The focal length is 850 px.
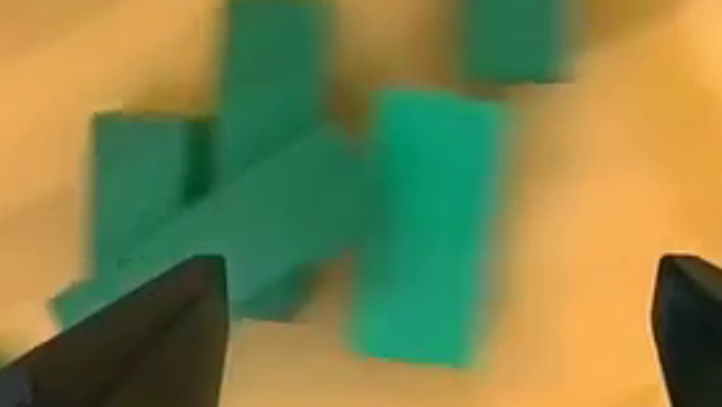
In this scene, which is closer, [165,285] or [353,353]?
[165,285]

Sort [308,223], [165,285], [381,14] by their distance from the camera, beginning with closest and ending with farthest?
1. [165,285]
2. [308,223]
3. [381,14]

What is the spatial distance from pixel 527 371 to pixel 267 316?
66 millimetres

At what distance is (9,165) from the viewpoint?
0.22 m

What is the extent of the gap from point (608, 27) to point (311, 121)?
7.2 centimetres

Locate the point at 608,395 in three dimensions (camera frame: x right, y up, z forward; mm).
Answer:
(60, -46, 205)

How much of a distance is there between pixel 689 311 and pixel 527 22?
98 mm

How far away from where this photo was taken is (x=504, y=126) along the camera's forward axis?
0.651ft

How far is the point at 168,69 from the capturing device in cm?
20.6

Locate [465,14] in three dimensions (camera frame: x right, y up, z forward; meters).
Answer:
(0.023, 0.042, 0.183)

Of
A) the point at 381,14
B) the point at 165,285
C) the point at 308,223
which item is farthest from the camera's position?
the point at 381,14

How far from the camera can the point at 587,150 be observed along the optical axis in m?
0.20

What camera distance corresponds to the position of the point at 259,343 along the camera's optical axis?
8.48 inches

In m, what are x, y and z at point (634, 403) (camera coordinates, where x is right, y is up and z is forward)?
(0.066, -0.048, 0.205)

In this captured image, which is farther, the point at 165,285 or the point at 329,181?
the point at 329,181

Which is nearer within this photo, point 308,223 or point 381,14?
point 308,223

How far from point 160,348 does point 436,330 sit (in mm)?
118

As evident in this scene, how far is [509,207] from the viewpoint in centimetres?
20.1

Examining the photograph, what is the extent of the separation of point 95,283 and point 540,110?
11.0 centimetres

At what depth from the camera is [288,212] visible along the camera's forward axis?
0.583ft

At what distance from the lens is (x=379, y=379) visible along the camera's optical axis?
21.2 centimetres

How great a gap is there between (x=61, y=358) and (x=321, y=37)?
0.12 metres

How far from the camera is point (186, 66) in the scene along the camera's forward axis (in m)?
0.21
